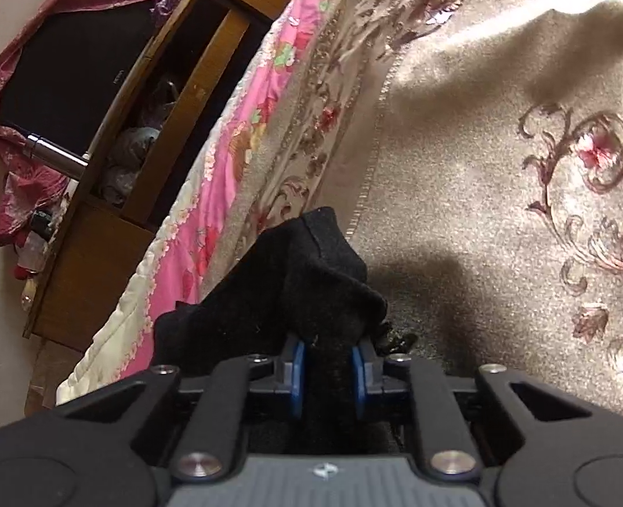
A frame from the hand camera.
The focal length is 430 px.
**Point to any bedspread. Don't guess: give "N/A" if it isn't shown.**
(563, 193)

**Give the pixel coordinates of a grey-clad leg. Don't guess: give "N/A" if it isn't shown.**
N/A

**Which one's further back, the spot at (114, 403) or the spot at (417, 319)?**
spot at (417, 319)

**Give me the range from the camera to the spot at (122, 224). Report lengths in inches.**
39.2

**Is the pink quilt at (238, 135) more distant from the camera than 30in? (Y/N)
Don't guess: give "N/A" if it isn't shown.**
N.

**How far away from the viewer does the wooden cabinet at (169, 118) sit in inches? Don't guess: give "N/A" if it isn't shown.**
39.1

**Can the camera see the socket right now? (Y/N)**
N.

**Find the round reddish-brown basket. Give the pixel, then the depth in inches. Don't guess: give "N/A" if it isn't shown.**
N/A

